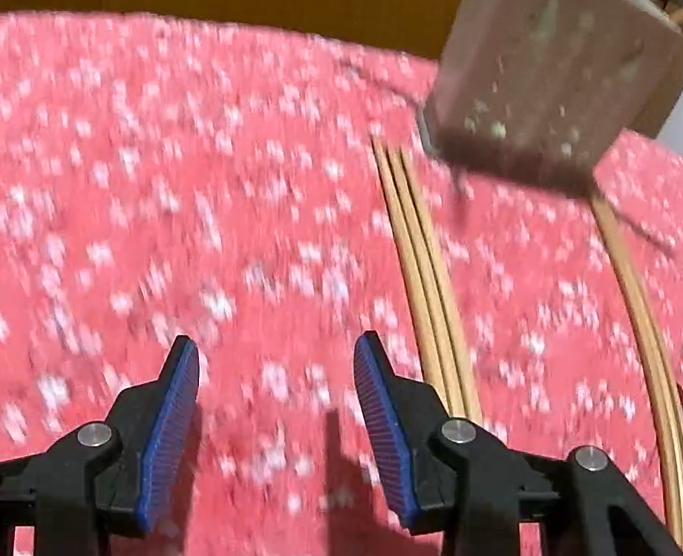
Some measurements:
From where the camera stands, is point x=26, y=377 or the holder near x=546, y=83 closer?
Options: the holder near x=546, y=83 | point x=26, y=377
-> point x=26, y=377
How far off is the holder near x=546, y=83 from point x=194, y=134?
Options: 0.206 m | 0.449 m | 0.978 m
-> 0.206 m
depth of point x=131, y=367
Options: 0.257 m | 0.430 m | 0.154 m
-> 0.154 m
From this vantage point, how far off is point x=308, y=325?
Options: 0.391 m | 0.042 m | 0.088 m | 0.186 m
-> 0.186 m
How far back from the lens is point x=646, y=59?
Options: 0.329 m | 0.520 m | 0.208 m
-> 0.208 m
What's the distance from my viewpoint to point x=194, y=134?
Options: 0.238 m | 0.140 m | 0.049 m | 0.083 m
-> 0.238 m
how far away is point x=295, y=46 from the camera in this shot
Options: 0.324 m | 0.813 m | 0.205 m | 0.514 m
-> 0.324 m
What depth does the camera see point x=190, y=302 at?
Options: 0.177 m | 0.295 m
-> 0.177 m
